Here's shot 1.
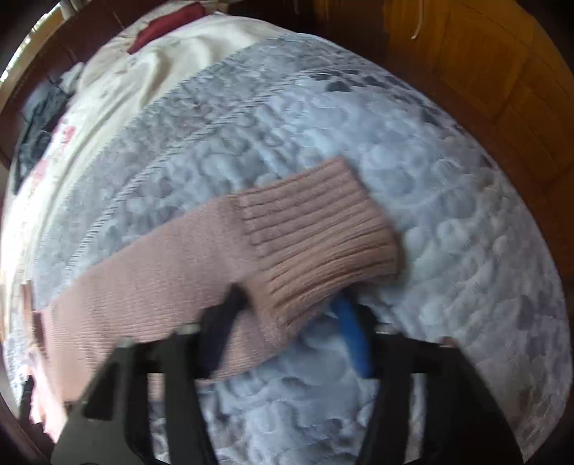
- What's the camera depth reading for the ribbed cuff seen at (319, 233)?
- Roughly 10.7cm
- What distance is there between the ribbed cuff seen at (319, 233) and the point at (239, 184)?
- Roughly 5.7cm
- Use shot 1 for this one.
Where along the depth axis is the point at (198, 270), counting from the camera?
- Roughly 11.8cm
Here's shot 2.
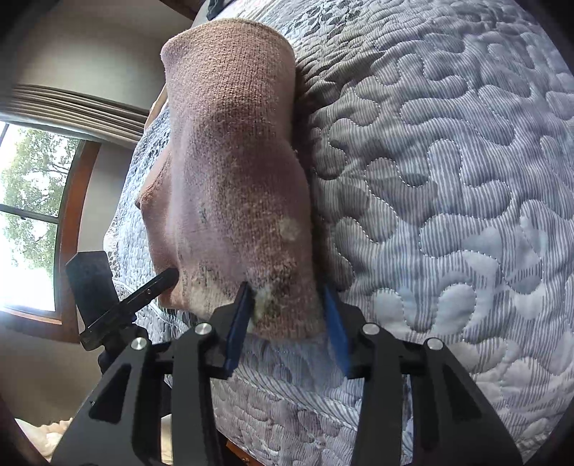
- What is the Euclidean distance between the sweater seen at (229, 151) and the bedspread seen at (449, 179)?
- Roughly 10.3cm
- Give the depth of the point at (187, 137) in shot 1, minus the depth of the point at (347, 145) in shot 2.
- 4.7cm
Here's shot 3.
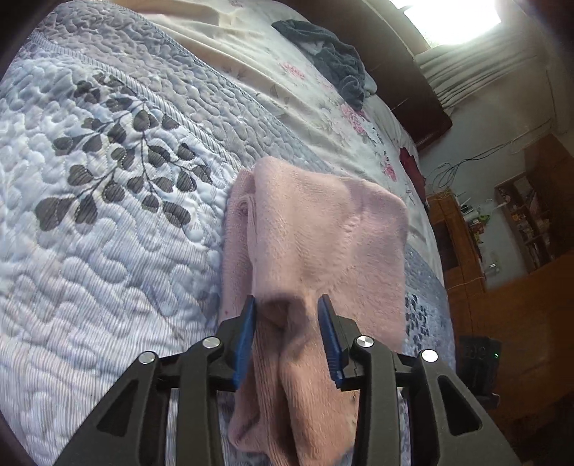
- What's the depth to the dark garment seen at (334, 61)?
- Roughly 69.2cm
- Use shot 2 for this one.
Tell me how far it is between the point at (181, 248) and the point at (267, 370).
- Roughly 11.2cm
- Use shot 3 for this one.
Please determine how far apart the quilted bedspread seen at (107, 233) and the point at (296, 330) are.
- Roughly 14.1cm
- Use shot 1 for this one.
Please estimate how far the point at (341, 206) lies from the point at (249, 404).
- Roughly 12.1cm
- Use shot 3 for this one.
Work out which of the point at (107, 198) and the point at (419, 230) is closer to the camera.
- The point at (107, 198)
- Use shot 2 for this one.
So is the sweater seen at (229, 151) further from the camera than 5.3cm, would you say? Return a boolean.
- True
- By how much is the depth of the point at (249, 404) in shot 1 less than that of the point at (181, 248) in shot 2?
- 6.3cm
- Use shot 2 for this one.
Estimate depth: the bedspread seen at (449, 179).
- Roughly 7.2cm
